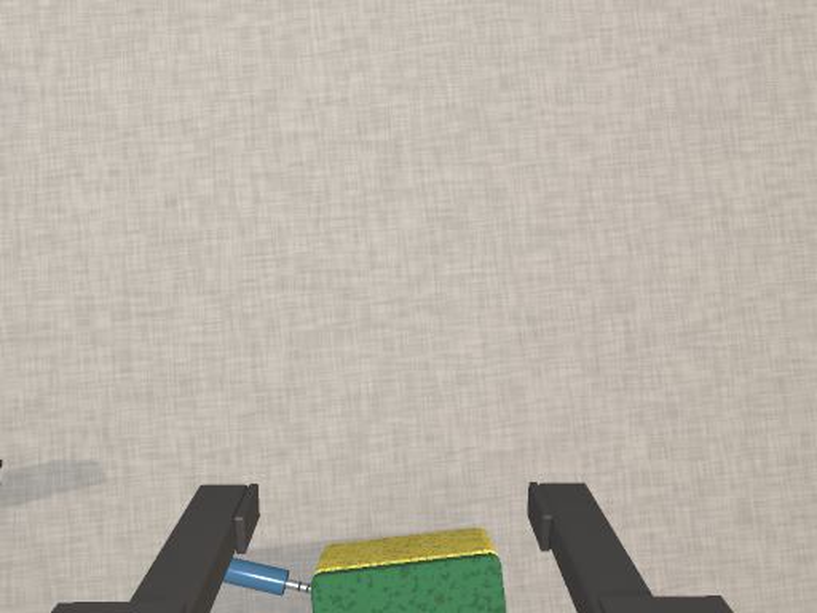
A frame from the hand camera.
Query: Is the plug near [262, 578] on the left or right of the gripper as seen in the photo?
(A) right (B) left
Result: B
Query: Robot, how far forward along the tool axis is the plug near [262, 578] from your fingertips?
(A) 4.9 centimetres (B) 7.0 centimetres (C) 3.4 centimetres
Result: B
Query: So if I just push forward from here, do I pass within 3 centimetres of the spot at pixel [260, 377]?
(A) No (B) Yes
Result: A
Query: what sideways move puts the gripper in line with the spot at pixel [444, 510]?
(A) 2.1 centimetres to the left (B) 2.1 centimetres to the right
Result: B
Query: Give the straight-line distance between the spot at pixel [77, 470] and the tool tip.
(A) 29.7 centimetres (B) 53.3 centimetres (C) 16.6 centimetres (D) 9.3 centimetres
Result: C
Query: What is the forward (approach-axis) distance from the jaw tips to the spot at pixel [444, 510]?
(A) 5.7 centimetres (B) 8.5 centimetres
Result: B
